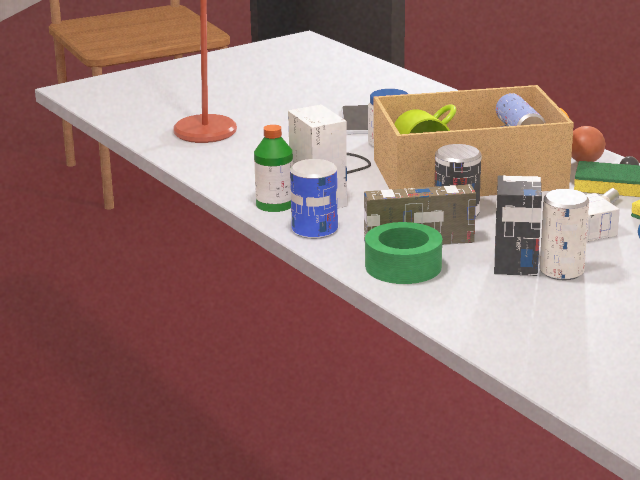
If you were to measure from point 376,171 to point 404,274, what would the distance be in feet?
1.446

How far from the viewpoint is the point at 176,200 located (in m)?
4.031

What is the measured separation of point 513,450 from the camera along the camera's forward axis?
2820 mm

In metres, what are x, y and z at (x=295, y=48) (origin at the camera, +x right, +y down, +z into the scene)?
(-0.055, -0.433, 3.085)

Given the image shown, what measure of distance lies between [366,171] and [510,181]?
1.436 ft

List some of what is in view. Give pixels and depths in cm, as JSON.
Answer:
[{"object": "box", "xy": [425, 209], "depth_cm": 210.6}]

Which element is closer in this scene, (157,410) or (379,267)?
(379,267)

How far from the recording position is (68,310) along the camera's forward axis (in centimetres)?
341.5

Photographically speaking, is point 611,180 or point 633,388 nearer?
point 633,388

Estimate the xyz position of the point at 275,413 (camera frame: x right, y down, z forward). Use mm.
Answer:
(-97, 377, 2965)

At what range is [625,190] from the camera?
2290mm

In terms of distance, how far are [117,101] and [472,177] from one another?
35.66 inches

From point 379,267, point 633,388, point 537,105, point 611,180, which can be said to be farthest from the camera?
point 537,105

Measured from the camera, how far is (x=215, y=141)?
2.559 meters

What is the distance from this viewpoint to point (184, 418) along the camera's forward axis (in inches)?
116.26

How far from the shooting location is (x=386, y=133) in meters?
2.325

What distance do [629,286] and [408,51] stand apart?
3.415 m

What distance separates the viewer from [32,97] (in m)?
4.898
